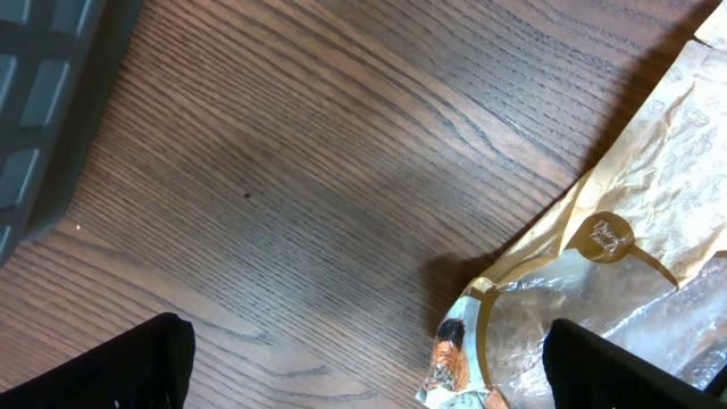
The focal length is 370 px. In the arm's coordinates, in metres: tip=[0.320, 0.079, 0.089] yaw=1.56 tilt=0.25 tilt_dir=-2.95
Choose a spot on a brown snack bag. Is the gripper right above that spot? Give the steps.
Brown snack bag: at (609, 267)
Going straight down, the gripper lands at: (373, 230)
Offset right in the image ≈ 0.104 m
Offset up in the image ≈ -0.006 m
Image right, in the arm's axes = (cos(yaw), sin(yaw)) = (cos(1.56), sin(1.56)) = (0.011, 1.000)
Image up, in the arm's axes = (-sin(yaw), cos(yaw)) = (-1.000, 0.011)
Move = offset right * image right + offset up * image up = 0.104 * (0.011, 1.000) + (-0.006) * (-1.000, 0.011) = (0.007, 0.104) m
New position = tip + move = (0.320, 0.079) + (0.007, 0.104) = (0.327, 0.183) m
Length of the move = sqrt(0.007^2 + 0.104^2) = 0.104 m
Lined up (within 0.02 m)? 0.104 >= 0.02, so no
